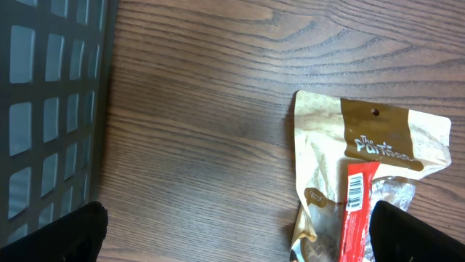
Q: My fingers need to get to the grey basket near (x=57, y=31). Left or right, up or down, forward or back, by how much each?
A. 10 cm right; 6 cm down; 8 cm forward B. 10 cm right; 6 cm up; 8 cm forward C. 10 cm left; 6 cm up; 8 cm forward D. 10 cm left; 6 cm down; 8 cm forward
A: C. 10 cm left; 6 cm up; 8 cm forward
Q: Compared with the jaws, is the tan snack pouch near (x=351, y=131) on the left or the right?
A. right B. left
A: A. right
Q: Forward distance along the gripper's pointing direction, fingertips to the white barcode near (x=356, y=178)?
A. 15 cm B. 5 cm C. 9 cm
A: C. 9 cm
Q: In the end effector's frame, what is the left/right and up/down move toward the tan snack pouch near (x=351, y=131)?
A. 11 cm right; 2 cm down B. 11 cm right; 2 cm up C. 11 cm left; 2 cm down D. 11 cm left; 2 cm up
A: A. 11 cm right; 2 cm down
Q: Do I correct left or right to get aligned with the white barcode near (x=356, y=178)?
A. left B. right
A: B. right
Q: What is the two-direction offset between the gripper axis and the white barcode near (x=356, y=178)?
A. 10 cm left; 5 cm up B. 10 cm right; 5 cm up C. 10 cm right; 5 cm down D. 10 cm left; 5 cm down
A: C. 10 cm right; 5 cm down
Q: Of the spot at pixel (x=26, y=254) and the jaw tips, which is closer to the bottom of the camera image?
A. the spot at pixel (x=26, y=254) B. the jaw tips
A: A. the spot at pixel (x=26, y=254)
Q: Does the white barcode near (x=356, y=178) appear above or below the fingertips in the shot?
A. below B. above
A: B. above
